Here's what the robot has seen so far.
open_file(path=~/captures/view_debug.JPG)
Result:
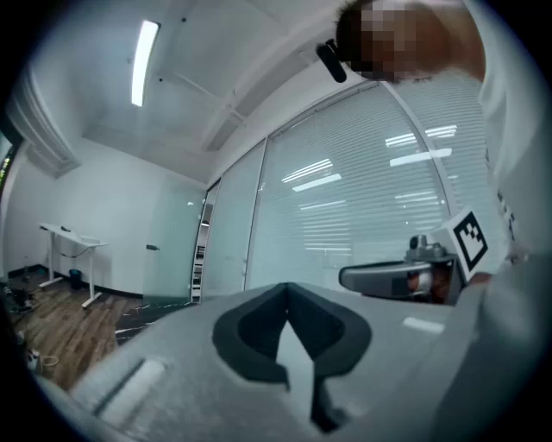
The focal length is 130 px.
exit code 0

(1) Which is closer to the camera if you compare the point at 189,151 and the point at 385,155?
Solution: point at 385,155
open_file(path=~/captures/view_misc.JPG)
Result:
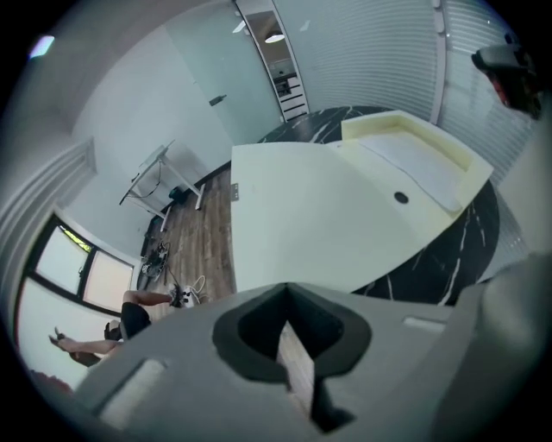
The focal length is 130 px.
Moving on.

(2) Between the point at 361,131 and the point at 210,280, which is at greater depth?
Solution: point at 210,280
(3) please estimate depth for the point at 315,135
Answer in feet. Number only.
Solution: 1.2
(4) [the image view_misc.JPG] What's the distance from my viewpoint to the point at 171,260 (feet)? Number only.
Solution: 4.5
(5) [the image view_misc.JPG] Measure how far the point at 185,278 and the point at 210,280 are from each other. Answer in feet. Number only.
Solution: 1.3
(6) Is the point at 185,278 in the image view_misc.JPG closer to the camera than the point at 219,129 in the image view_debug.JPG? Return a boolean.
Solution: true
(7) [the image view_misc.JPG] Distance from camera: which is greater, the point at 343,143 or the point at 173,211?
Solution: point at 173,211
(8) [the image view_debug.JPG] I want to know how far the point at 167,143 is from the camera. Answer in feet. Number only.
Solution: 6.7
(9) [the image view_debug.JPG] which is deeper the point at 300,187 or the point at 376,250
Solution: point at 300,187
